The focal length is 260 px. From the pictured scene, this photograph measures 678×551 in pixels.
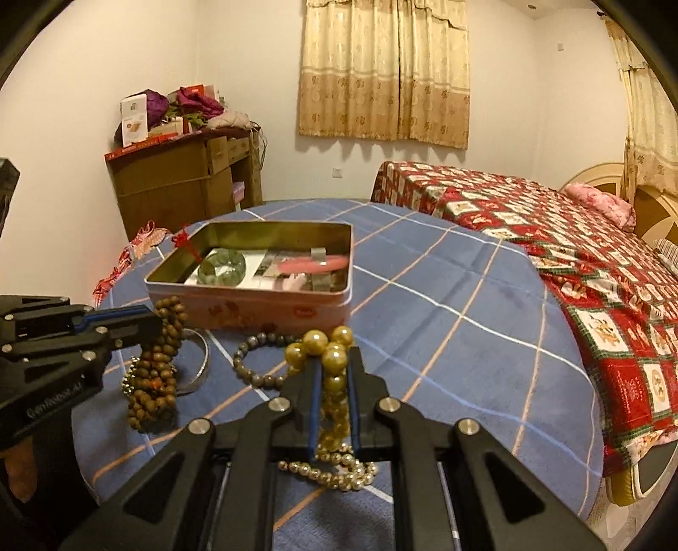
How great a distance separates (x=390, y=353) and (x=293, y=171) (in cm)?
221.2

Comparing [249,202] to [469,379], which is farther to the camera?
[249,202]

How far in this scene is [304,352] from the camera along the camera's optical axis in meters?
0.106

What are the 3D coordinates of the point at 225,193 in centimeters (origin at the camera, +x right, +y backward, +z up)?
(-55.5, -122.6, 50.4)

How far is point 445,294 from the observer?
26.6 cm

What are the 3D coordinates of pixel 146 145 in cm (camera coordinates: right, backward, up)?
(-82.6, -81.3, 64.4)

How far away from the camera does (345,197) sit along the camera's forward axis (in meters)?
2.266

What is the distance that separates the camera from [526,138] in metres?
1.768

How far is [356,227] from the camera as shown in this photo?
16.14 inches

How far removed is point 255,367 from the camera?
0.189m

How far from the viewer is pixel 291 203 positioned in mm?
490

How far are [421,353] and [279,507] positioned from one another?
157 mm

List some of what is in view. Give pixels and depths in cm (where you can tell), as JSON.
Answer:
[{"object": "large gold beads", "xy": [329, 350], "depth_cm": 10.1}, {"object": "silver bangle", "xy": [199, 360]}, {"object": "smaller pearl-like chain", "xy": [334, 478]}]

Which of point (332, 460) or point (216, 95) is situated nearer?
point (332, 460)

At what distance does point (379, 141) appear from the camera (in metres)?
1.958

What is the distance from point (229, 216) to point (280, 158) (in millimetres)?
1867

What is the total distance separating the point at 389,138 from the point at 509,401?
221.2cm

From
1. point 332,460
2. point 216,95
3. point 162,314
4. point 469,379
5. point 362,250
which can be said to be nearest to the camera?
point 332,460
